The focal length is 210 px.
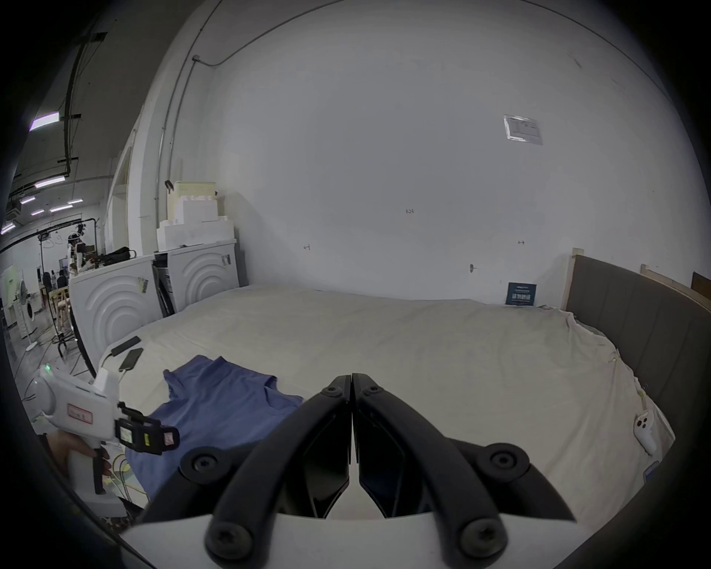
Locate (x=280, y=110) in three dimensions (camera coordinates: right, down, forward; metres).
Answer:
(-0.553, -1.276, 1.129)

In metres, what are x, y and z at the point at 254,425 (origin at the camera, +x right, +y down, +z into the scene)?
(-0.208, 0.287, 0.338)

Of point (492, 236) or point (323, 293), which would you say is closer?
point (492, 236)

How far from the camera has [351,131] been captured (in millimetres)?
1020

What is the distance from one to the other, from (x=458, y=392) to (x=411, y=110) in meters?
1.29

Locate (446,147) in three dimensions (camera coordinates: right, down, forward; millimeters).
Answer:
(466, -709, 875)

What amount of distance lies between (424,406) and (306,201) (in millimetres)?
1243

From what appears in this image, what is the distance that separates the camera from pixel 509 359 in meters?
0.49

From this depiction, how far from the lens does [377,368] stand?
0.53 metres

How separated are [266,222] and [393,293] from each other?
1.01 m

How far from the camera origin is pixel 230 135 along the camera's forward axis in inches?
52.92

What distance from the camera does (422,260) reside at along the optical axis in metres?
1.08

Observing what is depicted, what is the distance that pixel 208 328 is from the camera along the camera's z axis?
0.73 meters

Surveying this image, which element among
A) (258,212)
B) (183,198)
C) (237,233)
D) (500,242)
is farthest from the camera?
(237,233)

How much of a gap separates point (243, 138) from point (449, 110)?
1544 mm

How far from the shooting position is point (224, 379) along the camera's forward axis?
45.5 centimetres

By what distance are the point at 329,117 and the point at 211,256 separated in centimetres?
118.8

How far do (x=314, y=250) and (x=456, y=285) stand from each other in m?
0.87

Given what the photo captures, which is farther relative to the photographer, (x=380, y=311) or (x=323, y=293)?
(x=323, y=293)

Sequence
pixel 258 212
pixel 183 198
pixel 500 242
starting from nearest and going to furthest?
1. pixel 500 242
2. pixel 183 198
3. pixel 258 212

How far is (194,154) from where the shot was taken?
151.3 centimetres

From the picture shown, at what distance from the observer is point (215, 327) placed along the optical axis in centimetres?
73.7
